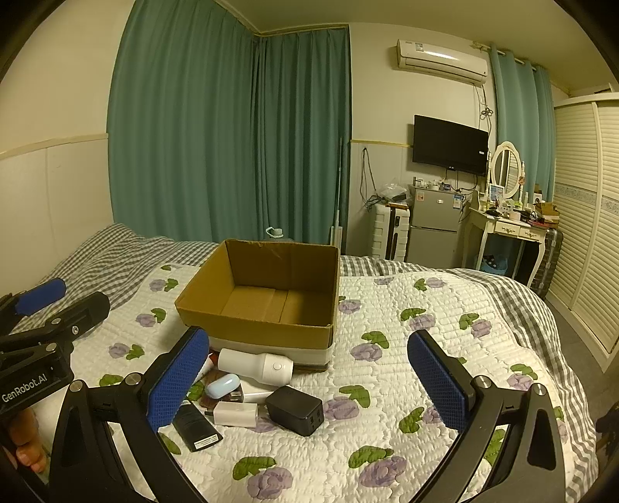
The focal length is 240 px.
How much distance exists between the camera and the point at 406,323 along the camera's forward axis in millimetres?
379

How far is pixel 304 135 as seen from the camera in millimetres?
2037

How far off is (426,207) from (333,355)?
5.194 ft

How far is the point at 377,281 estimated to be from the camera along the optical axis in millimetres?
502

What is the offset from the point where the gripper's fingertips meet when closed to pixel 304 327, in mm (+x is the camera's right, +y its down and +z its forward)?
(-6, 42, 137)

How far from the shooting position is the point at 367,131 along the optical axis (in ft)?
6.113

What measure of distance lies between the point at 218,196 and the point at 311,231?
0.980 m

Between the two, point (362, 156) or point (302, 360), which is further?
point (362, 156)

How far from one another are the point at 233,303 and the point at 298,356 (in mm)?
198

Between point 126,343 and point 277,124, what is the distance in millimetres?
2258

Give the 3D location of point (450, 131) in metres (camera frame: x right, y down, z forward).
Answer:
(1.212, -1.104, 1.572)

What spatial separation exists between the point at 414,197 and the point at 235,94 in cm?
168.9

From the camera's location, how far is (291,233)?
240.3 centimetres

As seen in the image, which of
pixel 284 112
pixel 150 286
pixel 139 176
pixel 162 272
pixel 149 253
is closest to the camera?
pixel 150 286

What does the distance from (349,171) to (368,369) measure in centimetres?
197.9

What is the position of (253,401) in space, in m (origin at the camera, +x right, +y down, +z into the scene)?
(-0.071, 0.181, 0.262)

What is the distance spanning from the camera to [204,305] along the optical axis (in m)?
0.355

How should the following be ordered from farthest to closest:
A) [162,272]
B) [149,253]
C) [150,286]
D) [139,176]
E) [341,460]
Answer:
[139,176], [149,253], [162,272], [150,286], [341,460]

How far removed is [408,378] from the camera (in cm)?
29.1

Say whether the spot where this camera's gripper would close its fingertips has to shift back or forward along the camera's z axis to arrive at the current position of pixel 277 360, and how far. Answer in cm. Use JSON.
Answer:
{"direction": "forward", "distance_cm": 15.0}

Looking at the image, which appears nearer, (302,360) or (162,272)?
(302,360)

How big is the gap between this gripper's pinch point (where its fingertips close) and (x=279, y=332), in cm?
15.5

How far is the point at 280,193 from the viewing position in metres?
2.281

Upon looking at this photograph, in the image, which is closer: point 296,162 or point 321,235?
point 296,162

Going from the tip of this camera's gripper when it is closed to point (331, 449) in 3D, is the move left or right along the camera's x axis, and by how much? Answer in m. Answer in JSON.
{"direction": "right", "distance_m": 0.023}

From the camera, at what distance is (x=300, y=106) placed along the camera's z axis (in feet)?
6.297

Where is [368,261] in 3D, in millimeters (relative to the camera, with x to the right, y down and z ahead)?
(146, 5, 583)
